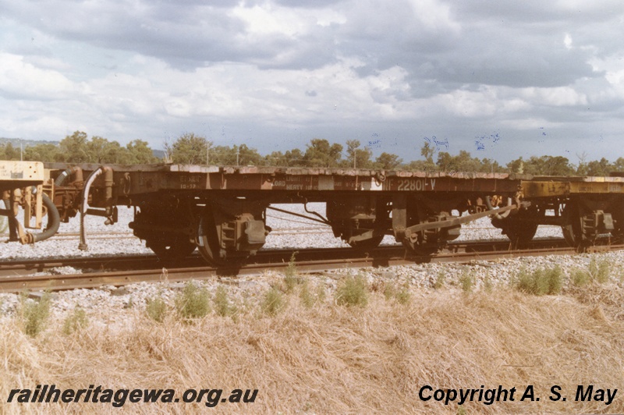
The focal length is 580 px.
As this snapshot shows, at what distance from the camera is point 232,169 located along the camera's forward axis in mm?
8289

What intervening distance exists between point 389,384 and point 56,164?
6.12m

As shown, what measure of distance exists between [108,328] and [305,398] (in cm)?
200

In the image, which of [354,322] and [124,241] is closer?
[354,322]

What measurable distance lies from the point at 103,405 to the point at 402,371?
8.01ft

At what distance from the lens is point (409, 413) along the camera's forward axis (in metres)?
4.59

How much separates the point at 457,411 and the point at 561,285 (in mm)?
4276

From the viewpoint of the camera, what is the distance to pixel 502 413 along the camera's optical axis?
15.7 ft

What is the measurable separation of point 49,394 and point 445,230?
820 cm

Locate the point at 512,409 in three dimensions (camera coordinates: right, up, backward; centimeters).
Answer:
(168, -170, -489)

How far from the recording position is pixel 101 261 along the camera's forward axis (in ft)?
31.4

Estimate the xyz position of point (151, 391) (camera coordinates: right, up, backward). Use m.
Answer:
(-1.18, -1.35, -4.30)

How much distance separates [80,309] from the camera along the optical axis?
5.50 metres

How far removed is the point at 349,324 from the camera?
19.2 feet

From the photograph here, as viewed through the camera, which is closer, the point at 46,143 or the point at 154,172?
the point at 154,172

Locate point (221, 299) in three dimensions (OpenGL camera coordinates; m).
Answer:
(-0.96, -0.97, -6.16)

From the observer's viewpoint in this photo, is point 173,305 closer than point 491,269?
Yes

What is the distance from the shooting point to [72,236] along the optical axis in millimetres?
13719

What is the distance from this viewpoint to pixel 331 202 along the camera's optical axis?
10562mm

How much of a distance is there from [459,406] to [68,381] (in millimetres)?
3052

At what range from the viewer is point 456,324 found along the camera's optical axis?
237 inches

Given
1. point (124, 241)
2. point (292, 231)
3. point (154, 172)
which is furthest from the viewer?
point (292, 231)

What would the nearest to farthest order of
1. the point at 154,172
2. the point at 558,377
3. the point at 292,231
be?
the point at 558,377, the point at 154,172, the point at 292,231
